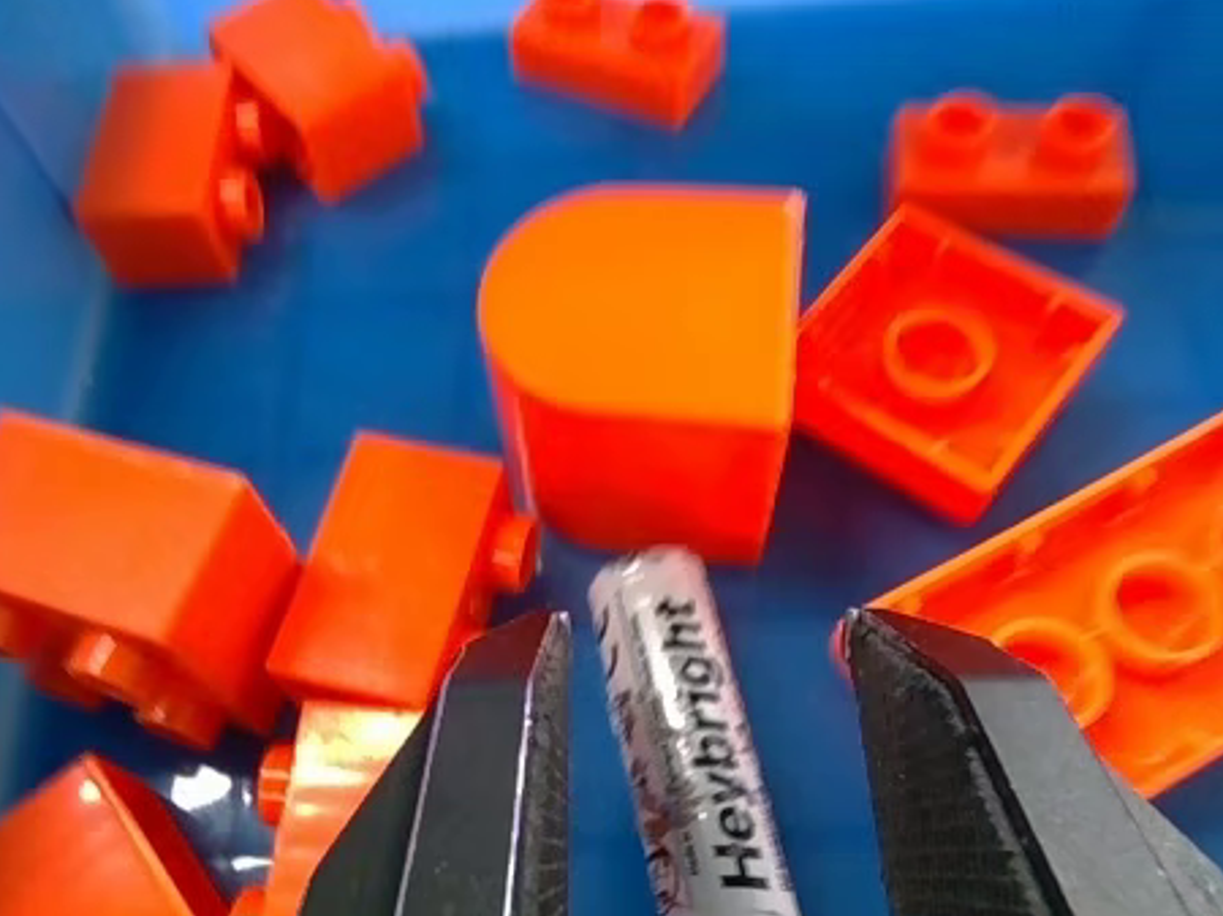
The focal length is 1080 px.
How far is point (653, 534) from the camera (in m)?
0.15
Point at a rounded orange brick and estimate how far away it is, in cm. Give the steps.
Pixel: (645, 357)
Endpoints: (486, 361), (795, 378)
Size in pixels = √((795 − 486)² + (378 − 361)²) = 309 px
Actual size ≈ 3.6 cm
Distance from the camera = focal length × actual size ÷ size in pixels = 1080 × 3.6 ÷ 309 = 12.6 cm
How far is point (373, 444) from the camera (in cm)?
14.1
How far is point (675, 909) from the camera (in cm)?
12.0
